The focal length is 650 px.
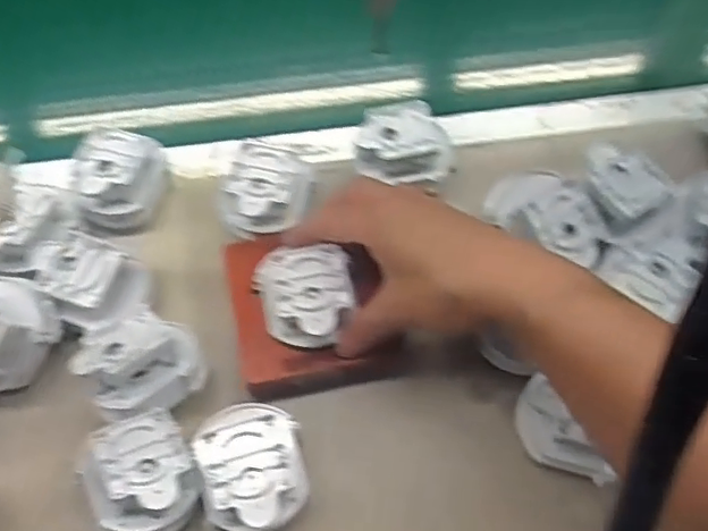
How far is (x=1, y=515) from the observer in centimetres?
37.6

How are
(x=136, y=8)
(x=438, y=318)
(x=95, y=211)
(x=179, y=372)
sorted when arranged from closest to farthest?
(x=438, y=318), (x=179, y=372), (x=95, y=211), (x=136, y=8)

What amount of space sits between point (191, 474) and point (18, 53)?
790 millimetres

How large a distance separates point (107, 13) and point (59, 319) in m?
0.711

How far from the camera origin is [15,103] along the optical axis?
3.182 feet

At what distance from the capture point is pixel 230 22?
3.485 ft

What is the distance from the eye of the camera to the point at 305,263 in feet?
1.288

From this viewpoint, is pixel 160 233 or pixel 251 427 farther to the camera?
pixel 160 233

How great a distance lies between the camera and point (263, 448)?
1.167 ft

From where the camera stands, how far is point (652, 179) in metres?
0.455

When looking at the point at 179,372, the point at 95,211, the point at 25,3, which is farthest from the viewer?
the point at 25,3

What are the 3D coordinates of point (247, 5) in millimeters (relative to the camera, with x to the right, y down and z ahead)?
(-175, -430, 1065)

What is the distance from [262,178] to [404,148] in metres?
0.098

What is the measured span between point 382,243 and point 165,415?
158 mm

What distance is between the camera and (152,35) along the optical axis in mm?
1027

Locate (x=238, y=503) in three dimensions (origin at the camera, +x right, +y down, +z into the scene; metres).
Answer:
(-0.061, 0.125, 0.339)

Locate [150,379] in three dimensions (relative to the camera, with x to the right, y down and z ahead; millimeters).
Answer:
(-120, 67, 377)

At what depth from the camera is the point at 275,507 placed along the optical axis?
1.108 feet

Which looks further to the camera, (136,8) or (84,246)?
(136,8)

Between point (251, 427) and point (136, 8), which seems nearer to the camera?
point (251, 427)

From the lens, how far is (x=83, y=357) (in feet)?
1.191

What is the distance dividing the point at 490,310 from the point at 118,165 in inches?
10.63

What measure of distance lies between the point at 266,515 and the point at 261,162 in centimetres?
22.5
